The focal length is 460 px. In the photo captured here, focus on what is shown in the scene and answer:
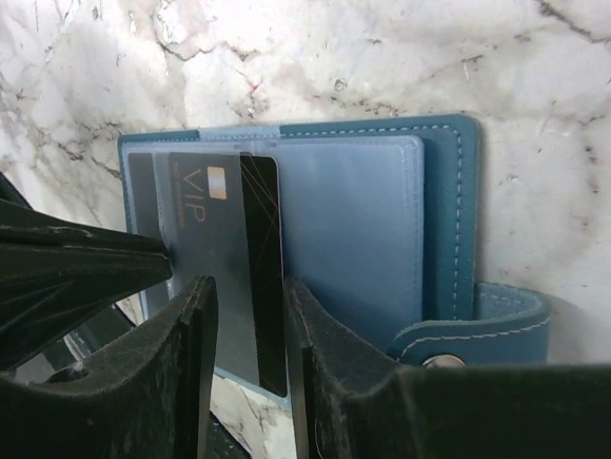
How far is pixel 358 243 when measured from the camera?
0.127 metres

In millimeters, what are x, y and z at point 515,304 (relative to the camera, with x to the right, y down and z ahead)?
(48, 17, 108)

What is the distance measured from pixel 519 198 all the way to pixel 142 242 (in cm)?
13.3

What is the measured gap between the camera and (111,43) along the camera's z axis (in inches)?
7.59

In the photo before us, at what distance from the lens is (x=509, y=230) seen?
0.109 m

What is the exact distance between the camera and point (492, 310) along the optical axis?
0.113 metres

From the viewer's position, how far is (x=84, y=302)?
16.9 cm

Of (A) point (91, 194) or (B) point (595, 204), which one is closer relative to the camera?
(B) point (595, 204)

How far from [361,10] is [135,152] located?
0.370 feet

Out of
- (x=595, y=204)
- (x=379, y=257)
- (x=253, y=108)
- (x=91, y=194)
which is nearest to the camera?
(x=595, y=204)

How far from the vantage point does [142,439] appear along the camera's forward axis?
6.1cm

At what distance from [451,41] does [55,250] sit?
135 millimetres

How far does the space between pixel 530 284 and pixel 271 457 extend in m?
0.133

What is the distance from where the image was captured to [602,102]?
3.63 inches

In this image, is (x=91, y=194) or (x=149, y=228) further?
(x=91, y=194)

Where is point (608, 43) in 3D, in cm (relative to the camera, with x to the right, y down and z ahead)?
(5.6, -3.5, 8.9)

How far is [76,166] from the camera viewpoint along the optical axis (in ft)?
0.800

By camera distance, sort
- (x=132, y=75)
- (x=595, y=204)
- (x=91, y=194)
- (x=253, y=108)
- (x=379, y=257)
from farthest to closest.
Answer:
(x=91, y=194) > (x=132, y=75) > (x=253, y=108) > (x=379, y=257) > (x=595, y=204)

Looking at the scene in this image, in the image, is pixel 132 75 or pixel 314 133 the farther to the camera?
pixel 132 75

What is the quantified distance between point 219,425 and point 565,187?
180mm

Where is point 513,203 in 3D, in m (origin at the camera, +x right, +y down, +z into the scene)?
(0.046, -0.006, 0.107)

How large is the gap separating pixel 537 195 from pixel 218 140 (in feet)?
0.333

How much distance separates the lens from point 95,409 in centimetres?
4.4
